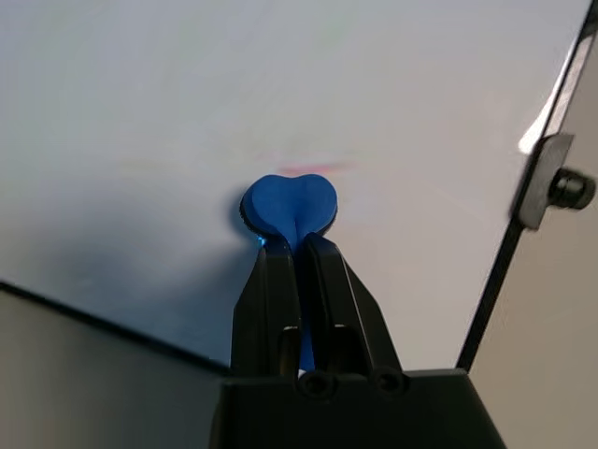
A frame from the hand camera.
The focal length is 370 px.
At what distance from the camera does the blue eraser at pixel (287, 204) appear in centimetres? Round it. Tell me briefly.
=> It's roughly 14cm from the lens.
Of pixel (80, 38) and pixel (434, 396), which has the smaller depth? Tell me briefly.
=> It looks like pixel (434, 396) is nearer.
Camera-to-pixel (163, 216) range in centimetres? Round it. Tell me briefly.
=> Somewhere near 16cm.
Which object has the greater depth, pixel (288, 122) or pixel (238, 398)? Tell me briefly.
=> pixel (288, 122)
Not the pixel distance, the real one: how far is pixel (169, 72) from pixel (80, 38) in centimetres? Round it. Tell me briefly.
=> That's roughly 5cm.
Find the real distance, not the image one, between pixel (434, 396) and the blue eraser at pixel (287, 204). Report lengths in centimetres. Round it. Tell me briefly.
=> The distance is about 8cm.
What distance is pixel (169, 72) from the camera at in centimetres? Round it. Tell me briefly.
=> Pixel (169, 72) sits about 17cm away.
